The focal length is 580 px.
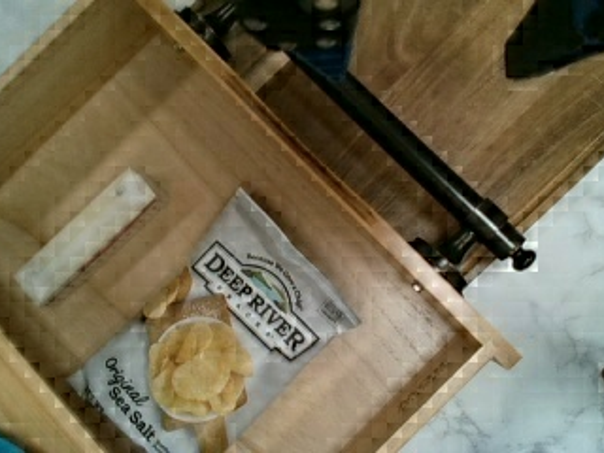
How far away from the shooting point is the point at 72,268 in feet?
1.365

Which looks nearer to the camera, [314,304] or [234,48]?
[314,304]

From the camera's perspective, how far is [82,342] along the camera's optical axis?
1.454 ft

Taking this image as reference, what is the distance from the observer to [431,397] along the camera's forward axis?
34.3cm

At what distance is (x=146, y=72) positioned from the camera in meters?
0.459

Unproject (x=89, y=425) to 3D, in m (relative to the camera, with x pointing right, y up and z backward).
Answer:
(-0.129, -0.121, -0.359)

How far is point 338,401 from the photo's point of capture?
16.52 inches

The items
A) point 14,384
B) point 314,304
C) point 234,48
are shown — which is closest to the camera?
point 14,384

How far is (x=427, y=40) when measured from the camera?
44.9 cm

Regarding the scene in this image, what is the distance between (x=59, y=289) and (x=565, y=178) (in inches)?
14.78

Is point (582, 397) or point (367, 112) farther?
point (582, 397)

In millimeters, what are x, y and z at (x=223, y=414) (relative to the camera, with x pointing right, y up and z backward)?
(-52, -124, -389)

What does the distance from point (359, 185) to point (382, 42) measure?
115 millimetres

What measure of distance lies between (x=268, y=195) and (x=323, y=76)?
0.102 metres

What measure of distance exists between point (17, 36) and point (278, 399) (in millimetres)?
377

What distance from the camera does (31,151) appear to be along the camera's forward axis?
456mm

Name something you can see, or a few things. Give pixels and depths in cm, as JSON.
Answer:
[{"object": "chip bag", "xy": [219, 344], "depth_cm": 39.5}]

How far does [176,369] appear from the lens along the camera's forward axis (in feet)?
1.299
